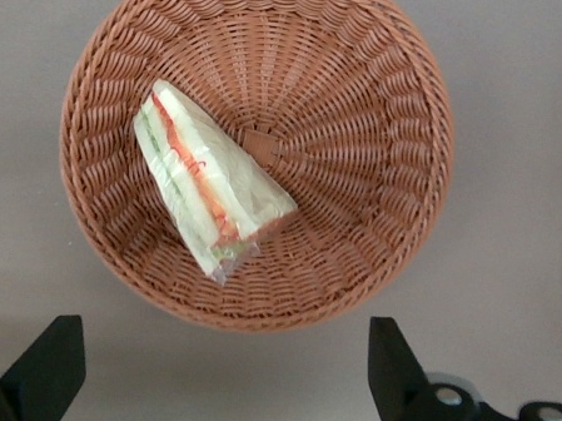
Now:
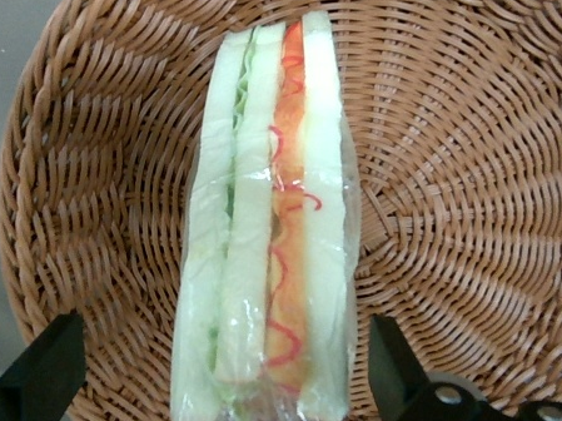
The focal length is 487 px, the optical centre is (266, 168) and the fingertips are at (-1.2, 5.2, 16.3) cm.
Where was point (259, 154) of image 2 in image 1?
[174, 161]
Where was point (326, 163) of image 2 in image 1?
[197, 145]
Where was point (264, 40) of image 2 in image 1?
[147, 109]
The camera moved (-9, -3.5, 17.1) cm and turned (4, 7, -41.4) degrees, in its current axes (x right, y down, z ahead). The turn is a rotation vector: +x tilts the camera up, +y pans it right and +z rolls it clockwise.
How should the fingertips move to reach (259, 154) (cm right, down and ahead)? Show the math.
In image 1: (174, 161)
Lens distortion: small
Corrected for the turn = (174, 161) rotated by (-4, -7, 41.4) degrees = (133, 111)
Disparity in x = 133 - 259 = -126 px
Pixels from centre = 133 - 266 = -133 px
Depth = (focal length * move right - pixels from centre * move ahead) / disparity = (487 * (-9) - (-133) * 17.1) / (-126) = (-4383 - (-2274.3)) / (-126) = -2108.7 / (-126) = 16.7 cm
Right of the camera = (x - centre x) * depth / focal length = (259 - 266) * 16.7 / 487 = -0.2 cm
Down from the camera = (y - centre y) * depth / focal length = (154 - 168) * 16.7 / 487 = -0.5 cm
From the fingertips = (right, down, depth) - fingertips = (-0.2, -0.5, 16.7) - (-1.2, 5.2, 16.3) = (1.0, -5.7, 0.4) cm
Between the fingers? no
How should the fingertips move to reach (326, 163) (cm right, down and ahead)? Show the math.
In image 1: (197, 145)
Lens distortion: small
Corrected for the turn = (197, 145) rotated by (-4, -7, 41.4) degrees = (162, 115)
Disparity in x = 162 - 326 = -164 px
Pixels from centre = 162 - 266 = -104 px
Depth = (focal length * move right - pixels from centre * move ahead) / disparity = (487 * (-9) - (-104) * 17.1) / (-164) = (-4383 - (-1778.4)) / (-164) = -2604.6 / (-164) = 15.9 cm
Right of the camera = (x - centre x) * depth / focal length = (326 - 266) * 15.9 / 487 = 2.0 cm
Down from the camera = (y - centre y) * depth / focal length = (163 - 168) * 15.9 / 487 = -0.2 cm
From the fingertips = (right, down, depth) - fingertips = (2.0, -0.2, 15.9) - (-1.2, 5.2, 16.3) = (3.2, -5.4, -0.4) cm
Between the fingers? no
